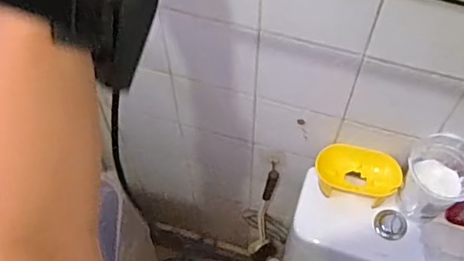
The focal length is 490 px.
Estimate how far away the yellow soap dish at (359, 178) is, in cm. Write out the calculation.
Endpoints: (314, 166), (403, 182)
Actual size ≈ 16.5 cm
Size in pixels = √((403 − 314)² + (182 − 166)²) = 90 px
Distance from the camera = focal length × actual size ÷ size in pixels = 490 × 16.5 ÷ 90 = 89.8 cm
